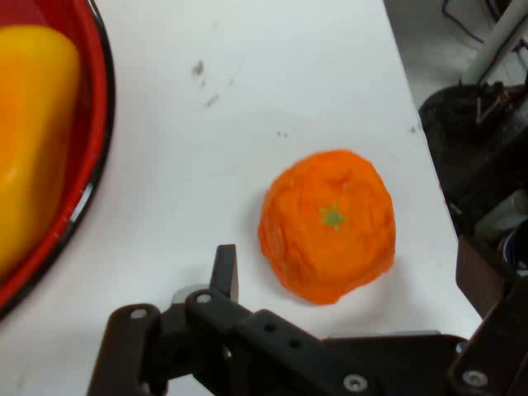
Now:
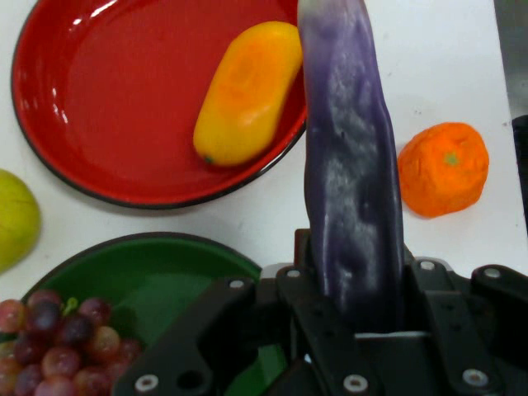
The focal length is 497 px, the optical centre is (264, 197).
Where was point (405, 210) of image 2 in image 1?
[286, 297]
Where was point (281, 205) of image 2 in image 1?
[86, 330]
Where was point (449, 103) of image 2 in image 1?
[326, 114]
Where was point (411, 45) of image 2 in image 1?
[258, 37]
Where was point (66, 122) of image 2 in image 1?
out of view
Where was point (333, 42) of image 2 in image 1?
out of view
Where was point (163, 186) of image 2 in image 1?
out of view
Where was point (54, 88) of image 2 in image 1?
out of view
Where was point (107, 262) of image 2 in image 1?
out of view
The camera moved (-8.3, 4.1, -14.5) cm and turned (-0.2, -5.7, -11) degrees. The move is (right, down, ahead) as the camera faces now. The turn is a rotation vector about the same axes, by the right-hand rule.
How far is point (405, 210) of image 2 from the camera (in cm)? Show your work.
Same point in image 1: (286, 297)
Lens distortion: small
Without the rotation = (286, 297) rotated by (0.2, 5.7, 11) degrees = (316, 303)
Disparity in y = 303 - 210 = 93 px
Pixels from centre = 303 - 197 = 106 px
Depth = (focal length * move down - pixels from centre * move ahead) / disparity = (497 * 4.1 - 106 * (-14.5)) / 93 = (2037.7 - (-1537)) / 93 = 3574.7 / 93 = 38.4 cm
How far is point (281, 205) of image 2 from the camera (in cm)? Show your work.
Same point in image 1: (86, 330)
Lens distortion: small
Without the rotation = (86, 330) rotated by (0.2, 5.7, 11) degrees = (119, 293)
Disparity in x = 119 - 281 = -162 px
Pixels from centre = 119 - 264 = -145 px
Depth = (focal length * move right - pixels from centre * move ahead) / disparity = (497 * (-8.3) - (-145) * (-14.5)) / (-162) = (-4125.1 - 2102.5) / (-162) = -6227.6 / (-162) = 38.4 cm
